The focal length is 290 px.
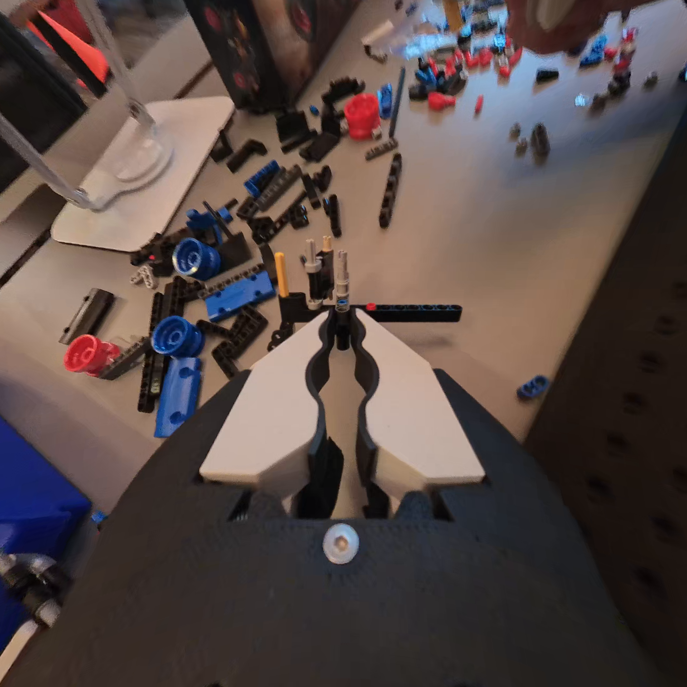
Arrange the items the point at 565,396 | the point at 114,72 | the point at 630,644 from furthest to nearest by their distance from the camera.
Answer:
the point at 114,72, the point at 565,396, the point at 630,644

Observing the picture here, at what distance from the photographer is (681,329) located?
0.137 meters

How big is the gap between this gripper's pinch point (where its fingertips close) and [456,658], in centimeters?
12.8

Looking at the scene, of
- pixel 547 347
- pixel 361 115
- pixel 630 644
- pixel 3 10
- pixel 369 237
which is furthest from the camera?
pixel 3 10

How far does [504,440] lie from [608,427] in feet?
0.328

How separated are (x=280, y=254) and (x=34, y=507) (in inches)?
7.80

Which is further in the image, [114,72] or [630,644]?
[114,72]

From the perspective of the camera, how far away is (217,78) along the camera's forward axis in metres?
0.376

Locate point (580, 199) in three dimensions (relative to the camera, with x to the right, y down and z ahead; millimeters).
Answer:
(161, -98, 196)

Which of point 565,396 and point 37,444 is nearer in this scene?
point 565,396

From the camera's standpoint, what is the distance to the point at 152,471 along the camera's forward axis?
0.212ft

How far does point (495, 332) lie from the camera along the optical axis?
0.178 m

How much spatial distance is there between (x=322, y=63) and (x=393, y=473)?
0.438 metres

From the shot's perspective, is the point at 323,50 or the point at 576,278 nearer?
the point at 576,278

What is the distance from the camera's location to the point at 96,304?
0.261 m

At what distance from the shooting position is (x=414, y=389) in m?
0.087

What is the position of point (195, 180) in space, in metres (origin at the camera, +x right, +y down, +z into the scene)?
(-0.158, -0.174, 0.308)

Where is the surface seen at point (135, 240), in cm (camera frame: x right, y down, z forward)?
(-20.8, -10.3, 28.9)

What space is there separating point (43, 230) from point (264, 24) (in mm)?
336

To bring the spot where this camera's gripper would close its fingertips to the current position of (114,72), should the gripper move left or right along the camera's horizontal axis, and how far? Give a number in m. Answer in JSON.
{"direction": "left", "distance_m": 0.248}

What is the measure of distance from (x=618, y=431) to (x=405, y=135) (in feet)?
0.879

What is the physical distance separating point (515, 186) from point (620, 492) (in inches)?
7.86

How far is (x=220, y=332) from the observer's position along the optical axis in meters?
0.217

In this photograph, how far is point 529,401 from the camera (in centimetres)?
16.0

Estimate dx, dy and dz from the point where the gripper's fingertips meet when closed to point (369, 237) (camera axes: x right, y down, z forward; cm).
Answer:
(2.0, -6.8, 7.5)

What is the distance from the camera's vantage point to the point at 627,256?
0.530 feet

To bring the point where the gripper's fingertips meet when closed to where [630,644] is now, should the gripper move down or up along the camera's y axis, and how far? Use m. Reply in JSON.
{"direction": "down", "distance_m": 0.059}
